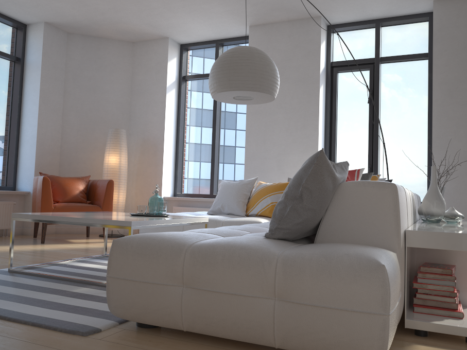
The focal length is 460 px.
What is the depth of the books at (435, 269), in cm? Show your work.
Edges: (419, 267), (455, 270)
Physical size ≈ 18.8 cm
Apparent size = √((455 - 419)² + (270 - 267)²) = 36 px
Depth = focal length · physical size / apparent size = 460 · 18.8 / 36 = 240.2 cm
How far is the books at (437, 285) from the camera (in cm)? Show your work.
Edges: (412, 282), (455, 287)
Physical size ≈ 22.8 cm
Apparent size = √((455 - 412)² + (287 - 282)²) = 43 px
Depth = focal length · physical size / apparent size = 460 · 22.8 / 43 = 243.9 cm
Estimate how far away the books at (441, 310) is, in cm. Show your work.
Edges: (413, 304), (463, 311)
Physical size ≈ 26.3 cm
Apparent size = √((463 - 413)² + (311 - 304)²) = 50 px
Depth = focal length · physical size / apparent size = 460 · 26.3 / 50 = 242.0 cm
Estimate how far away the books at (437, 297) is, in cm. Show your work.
Edges: (415, 297), (458, 297)
Physical size ≈ 22.7 cm
Apparent size = 458 - 415 = 43 px
Depth = focal length · physical size / apparent size = 460 · 22.7 / 43 = 242.8 cm
